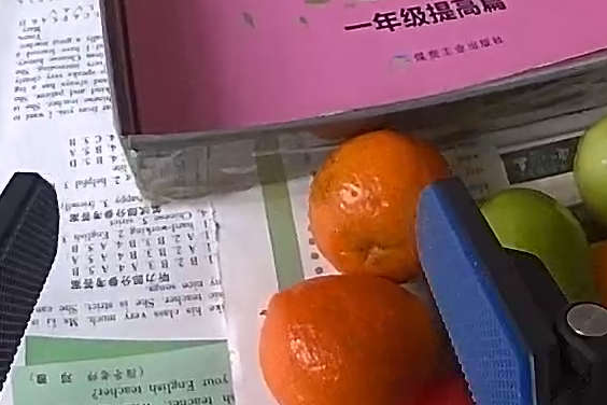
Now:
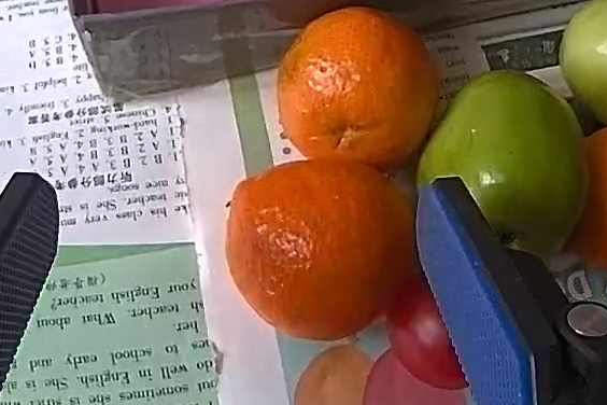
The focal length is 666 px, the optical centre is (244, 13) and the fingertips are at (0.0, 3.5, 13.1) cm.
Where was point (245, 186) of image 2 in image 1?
[279, 298]
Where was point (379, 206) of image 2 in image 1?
[401, 318]
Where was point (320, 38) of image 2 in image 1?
[351, 163]
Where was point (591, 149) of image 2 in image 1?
[597, 255]
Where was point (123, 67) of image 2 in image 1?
[163, 178]
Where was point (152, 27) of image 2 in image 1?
[193, 146]
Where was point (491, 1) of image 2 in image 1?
[511, 111]
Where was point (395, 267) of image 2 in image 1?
[413, 371]
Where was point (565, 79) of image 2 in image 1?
[577, 189]
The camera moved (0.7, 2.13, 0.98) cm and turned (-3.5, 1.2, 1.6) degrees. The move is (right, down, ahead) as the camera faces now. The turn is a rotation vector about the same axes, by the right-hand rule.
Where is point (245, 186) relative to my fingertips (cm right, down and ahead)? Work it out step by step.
Match in image 1: (279, 298)
Lens distortion: too large to triangulate
Depth by eye ~ 14.5 cm
Right of the camera = (x - centre x) * depth / focal length = (245 - 244) * 14.5 / 666 = 0.0 cm
Down from the camera = (y - centre y) * depth / focal length = (186 - 13) * 14.5 / 666 = 3.8 cm
Offset = (right, down, depth) - fingertips = (0.0, 3.8, 14.5) - (0.0, 3.5, 13.1) = (0.0, 0.3, 1.4) cm
Between the fingers? maybe
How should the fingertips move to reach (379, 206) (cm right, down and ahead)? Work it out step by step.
Match in image 1: (401, 318)
Lens distortion: too large to triangulate
Depth by eye ~ 13.4 cm
Right of the camera ~ 2.8 cm
Down from the camera ~ 4.1 cm
Offset = (right, down, depth) - fingertips = (2.8, 4.1, 13.4) - (0.0, 3.5, 13.1) = (2.8, 0.6, 0.3) cm
Between the fingers? maybe
